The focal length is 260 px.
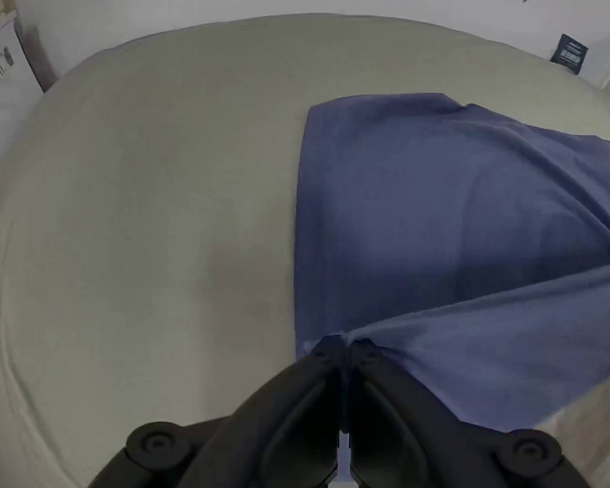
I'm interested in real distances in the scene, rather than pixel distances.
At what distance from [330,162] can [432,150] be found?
103mm

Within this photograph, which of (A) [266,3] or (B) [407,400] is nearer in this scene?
(B) [407,400]

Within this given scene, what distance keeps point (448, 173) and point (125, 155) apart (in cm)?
36.3

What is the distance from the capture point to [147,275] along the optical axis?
198 mm

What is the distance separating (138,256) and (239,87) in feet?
0.826

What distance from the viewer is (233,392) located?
6.21 inches

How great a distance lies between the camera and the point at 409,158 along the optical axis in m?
0.223

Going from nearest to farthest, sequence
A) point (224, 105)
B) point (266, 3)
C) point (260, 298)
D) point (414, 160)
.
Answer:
point (260, 298) < point (414, 160) < point (224, 105) < point (266, 3)

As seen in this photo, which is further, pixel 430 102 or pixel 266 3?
pixel 266 3

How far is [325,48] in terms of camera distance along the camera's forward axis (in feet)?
1.219

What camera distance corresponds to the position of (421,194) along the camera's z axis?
0.678 feet

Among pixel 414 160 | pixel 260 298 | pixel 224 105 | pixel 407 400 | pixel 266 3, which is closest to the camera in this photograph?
pixel 407 400

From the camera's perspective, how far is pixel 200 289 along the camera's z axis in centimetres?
19.1

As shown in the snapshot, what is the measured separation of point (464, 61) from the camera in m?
0.361

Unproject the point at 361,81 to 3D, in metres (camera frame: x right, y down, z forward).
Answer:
(0.070, -0.222, 0.309)

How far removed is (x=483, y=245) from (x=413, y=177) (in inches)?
3.39

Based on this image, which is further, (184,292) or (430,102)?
(430,102)

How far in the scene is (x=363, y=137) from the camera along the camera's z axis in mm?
236

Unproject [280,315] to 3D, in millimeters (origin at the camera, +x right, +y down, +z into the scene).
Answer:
(-18, 49, 180)

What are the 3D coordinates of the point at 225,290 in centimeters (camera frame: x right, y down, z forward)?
(-5.9, 3.5, 19.0)

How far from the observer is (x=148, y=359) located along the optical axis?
0.169 metres

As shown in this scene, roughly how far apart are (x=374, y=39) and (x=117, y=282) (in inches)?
21.67

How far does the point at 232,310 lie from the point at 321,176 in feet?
0.433
